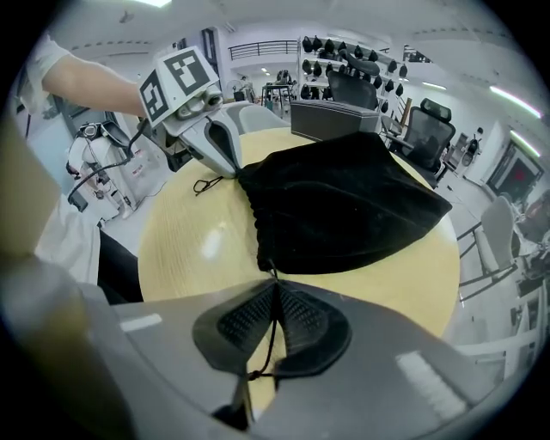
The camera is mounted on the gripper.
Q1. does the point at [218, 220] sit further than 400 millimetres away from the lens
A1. No

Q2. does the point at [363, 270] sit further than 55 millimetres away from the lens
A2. Yes

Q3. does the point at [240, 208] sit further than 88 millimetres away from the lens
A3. Yes

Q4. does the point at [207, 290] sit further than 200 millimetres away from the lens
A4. No

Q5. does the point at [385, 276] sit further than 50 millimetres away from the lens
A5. Yes

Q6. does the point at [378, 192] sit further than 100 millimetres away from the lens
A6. Yes

